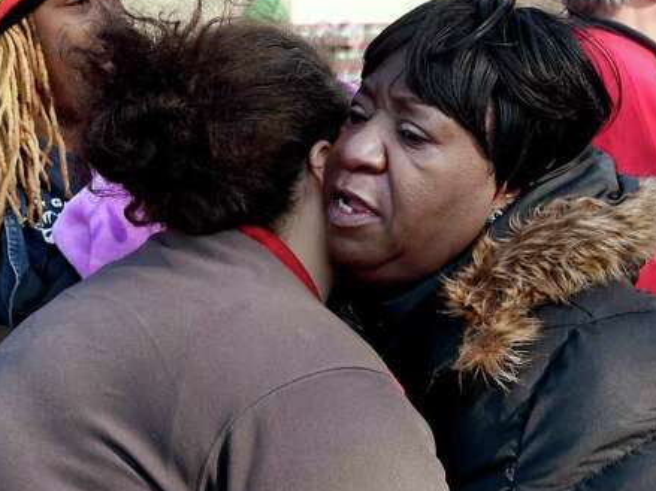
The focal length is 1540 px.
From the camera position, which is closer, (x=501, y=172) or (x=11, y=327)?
(x=501, y=172)

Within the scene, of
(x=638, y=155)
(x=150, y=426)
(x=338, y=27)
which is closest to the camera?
(x=150, y=426)

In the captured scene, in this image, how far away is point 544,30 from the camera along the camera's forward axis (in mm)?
1788

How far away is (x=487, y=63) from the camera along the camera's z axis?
1.75 meters

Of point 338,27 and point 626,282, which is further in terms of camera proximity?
point 338,27

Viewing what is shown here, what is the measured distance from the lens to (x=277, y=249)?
1660mm

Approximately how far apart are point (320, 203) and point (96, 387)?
38cm

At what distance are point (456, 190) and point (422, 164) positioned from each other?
0.18 ft

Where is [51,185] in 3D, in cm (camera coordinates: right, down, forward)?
(-47, -10, 258)

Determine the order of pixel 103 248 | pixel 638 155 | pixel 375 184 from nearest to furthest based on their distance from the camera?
pixel 375 184, pixel 103 248, pixel 638 155

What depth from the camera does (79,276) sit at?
2341mm

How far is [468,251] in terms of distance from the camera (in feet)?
5.93

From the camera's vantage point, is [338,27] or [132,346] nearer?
[132,346]

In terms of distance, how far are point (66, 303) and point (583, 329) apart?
1.79 feet

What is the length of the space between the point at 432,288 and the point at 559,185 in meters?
0.19

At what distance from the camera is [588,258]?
171 cm

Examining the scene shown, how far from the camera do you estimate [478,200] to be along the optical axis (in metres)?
1.80

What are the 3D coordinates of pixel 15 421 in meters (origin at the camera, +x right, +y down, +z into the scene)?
(-0.31, 0.17, 1.49)

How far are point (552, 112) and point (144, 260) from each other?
0.50 meters

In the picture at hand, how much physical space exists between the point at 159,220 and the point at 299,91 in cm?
21

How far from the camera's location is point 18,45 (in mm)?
2580

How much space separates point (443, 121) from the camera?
1757mm

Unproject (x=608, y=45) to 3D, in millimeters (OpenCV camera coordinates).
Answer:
(494, -353, 2848)
